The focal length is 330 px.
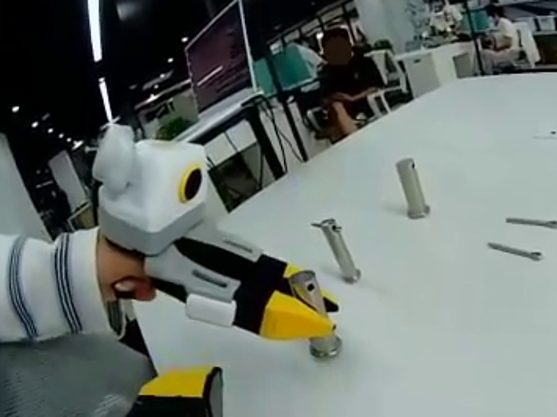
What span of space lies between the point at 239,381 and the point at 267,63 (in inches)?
75.35

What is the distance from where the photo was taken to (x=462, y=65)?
3141 millimetres

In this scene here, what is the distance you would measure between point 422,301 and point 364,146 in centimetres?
47.2

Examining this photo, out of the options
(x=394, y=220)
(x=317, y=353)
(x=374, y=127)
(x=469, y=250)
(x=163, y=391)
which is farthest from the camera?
(x=374, y=127)

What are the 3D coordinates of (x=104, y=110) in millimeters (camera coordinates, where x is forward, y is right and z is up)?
(4734, -2954, 1561)

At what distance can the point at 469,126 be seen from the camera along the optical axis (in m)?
0.527

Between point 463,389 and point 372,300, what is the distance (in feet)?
0.385

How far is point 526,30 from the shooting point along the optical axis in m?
2.909

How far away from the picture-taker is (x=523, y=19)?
3.441 meters

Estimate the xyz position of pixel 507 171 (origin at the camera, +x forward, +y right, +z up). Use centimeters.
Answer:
(33.6, 27.7, 5.0)

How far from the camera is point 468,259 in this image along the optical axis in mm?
247

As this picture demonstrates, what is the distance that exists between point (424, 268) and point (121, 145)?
10.04 inches

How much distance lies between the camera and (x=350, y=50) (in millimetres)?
2244

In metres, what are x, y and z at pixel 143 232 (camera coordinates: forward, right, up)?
(0.197, -0.086, -0.014)

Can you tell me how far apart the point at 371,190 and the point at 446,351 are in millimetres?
299

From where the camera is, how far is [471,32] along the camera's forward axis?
288.6 centimetres

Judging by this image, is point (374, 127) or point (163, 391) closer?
point (163, 391)

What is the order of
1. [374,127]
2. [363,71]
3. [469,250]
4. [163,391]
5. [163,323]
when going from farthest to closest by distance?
1. [363,71]
2. [374,127]
3. [163,323]
4. [469,250]
5. [163,391]

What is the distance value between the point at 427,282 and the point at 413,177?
12.3cm

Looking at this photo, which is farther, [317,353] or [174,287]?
[317,353]

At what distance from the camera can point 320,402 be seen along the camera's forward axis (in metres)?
0.197

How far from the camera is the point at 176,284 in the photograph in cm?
20.2

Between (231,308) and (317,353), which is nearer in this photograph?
(231,308)
